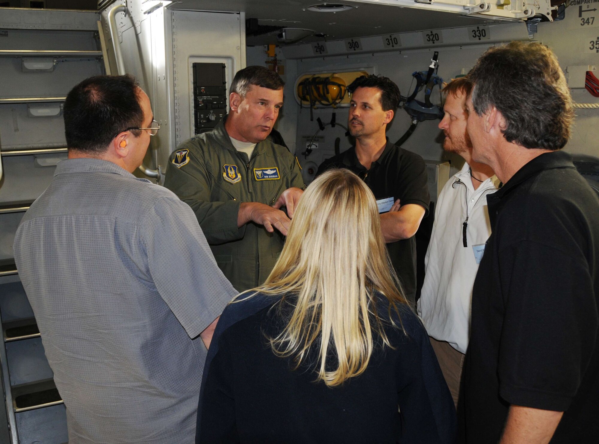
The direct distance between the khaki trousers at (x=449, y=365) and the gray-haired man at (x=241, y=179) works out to 95 cm.
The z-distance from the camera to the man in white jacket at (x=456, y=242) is 245 cm.
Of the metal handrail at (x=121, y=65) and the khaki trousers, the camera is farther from the metal handrail.
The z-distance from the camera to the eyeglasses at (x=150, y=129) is 211 cm.
